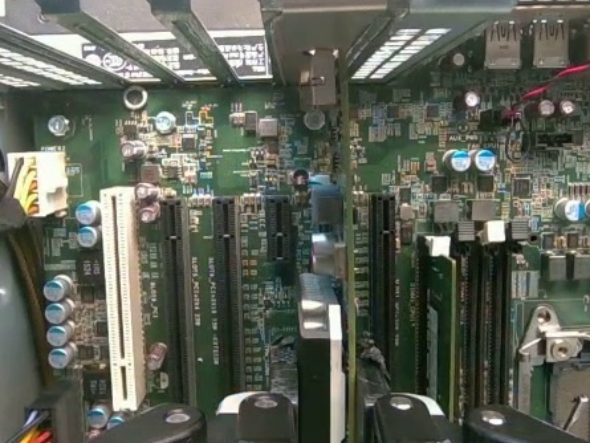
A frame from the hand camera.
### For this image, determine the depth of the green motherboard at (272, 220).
0.206 m.

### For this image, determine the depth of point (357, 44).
0.124 m.

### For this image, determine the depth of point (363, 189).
0.208 m.

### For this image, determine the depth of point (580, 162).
0.207 m.

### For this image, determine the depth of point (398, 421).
0.102 m.

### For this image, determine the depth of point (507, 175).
0.208 m.

